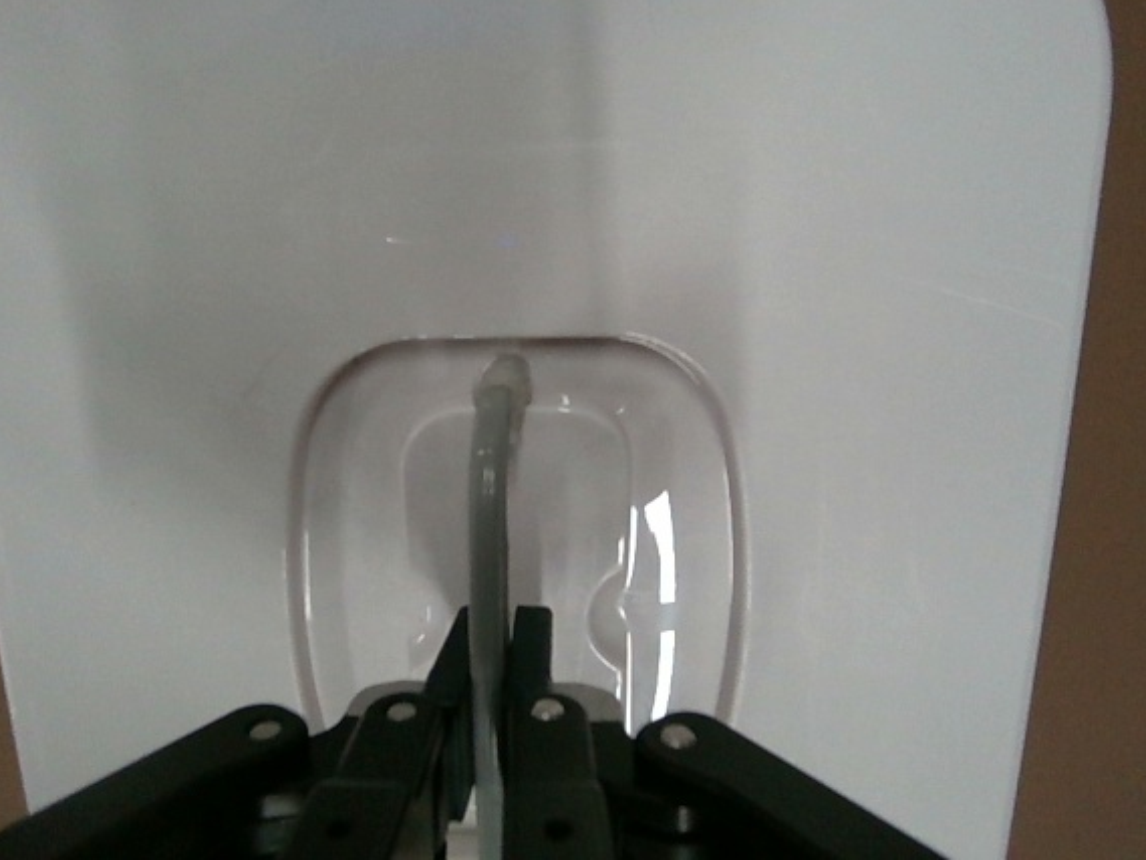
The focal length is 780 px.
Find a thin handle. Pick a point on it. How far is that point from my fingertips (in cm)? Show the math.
Where the fingertips would meet: at (499, 680), depth ~ 16.4 cm
Thin handle: at (490, 498), depth ~ 14.9 cm
Forward = object depth - fingertip depth = 14.9 - 16.4 = -1.5 cm
Right of the fingertips ~ -0.1 cm
Down from the fingertips ~ -4.1 cm
Total distance = sqrt(forward**2 + right**2 + down**2) = sqrt((-1.5)**2 + (-0.1)**2 + (-4.1)**2) = 4.4 cm
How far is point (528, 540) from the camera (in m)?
0.166
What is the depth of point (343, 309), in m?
0.158
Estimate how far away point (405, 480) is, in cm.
16.6
